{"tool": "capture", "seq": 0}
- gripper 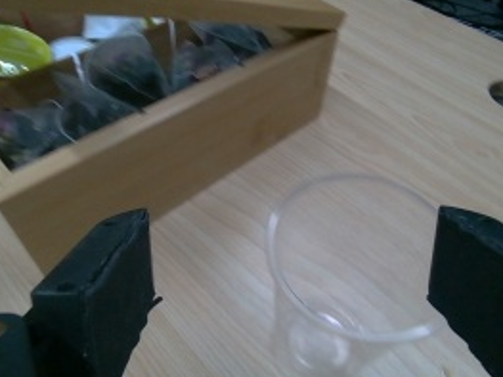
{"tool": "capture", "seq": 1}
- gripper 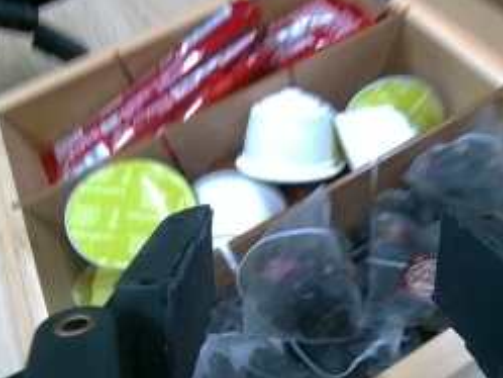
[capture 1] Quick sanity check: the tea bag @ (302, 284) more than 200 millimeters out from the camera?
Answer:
nope
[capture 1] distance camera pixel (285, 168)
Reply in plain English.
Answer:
194 millimeters from the camera.
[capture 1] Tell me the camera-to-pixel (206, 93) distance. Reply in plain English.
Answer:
The camera is 224 millimeters from pixel (206, 93).
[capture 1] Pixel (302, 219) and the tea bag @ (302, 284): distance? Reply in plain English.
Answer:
Close to 25 millimeters.
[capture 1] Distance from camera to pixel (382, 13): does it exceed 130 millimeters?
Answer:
yep
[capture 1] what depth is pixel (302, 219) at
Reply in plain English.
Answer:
It's about 163 millimeters away.
